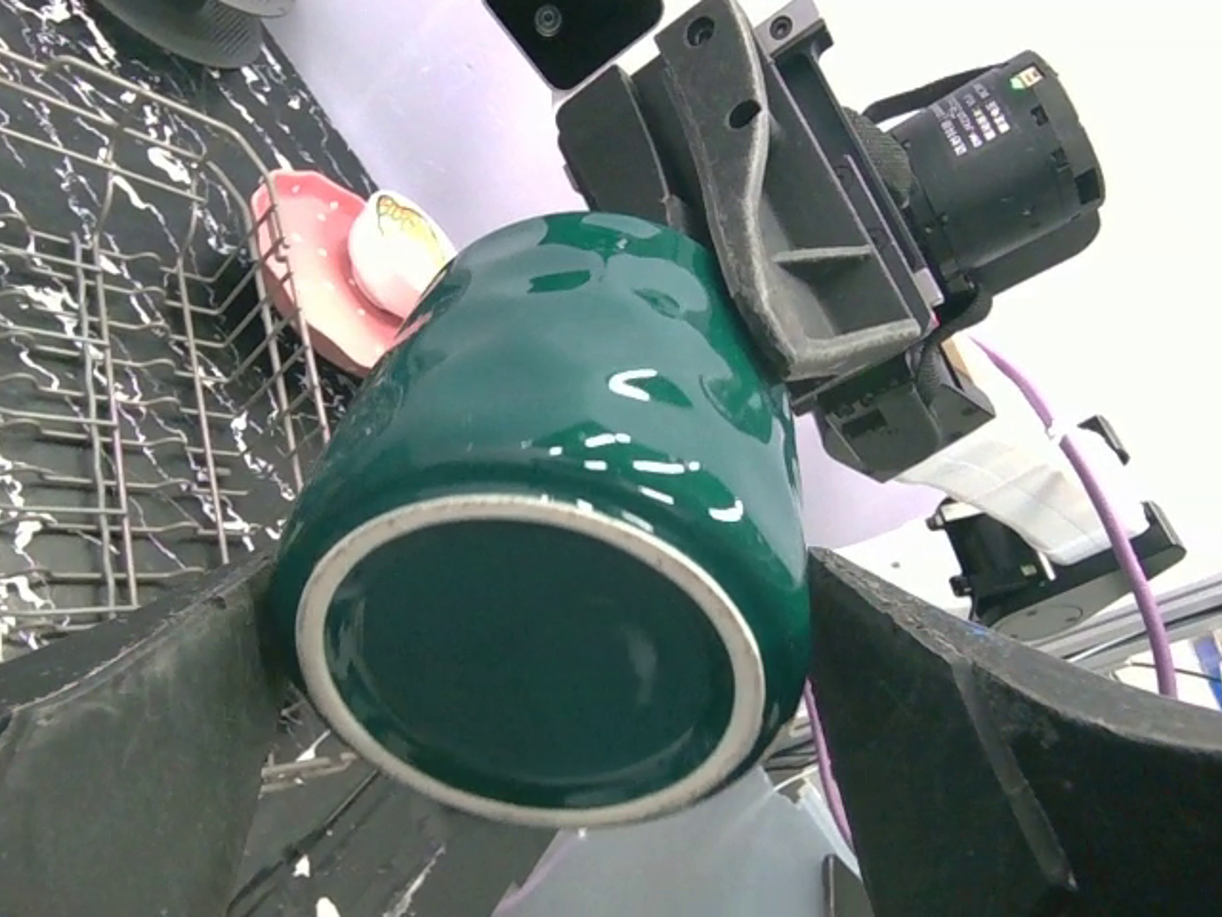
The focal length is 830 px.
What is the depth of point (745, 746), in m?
0.12
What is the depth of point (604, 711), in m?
0.12
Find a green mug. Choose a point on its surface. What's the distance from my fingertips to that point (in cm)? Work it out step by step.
Where the fingertips would meet: pixel (546, 565), depth ≈ 14.9 cm
Green mug: pixel (543, 612), depth ≈ 11.0 cm
Ahead = object depth - fingertip depth = 11.0 - 14.9 = -3.9 cm
Right of the fingertips ≈ 0.0 cm
Down from the fingertips ≈ 0.2 cm
Total distance = √(ahead² + right² + down²) = √((-3.9)² + 0.0² + 0.2²) = 3.9 cm
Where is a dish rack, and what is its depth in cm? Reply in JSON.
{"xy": [54, 402], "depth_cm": 47.7}
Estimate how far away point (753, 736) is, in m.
0.12
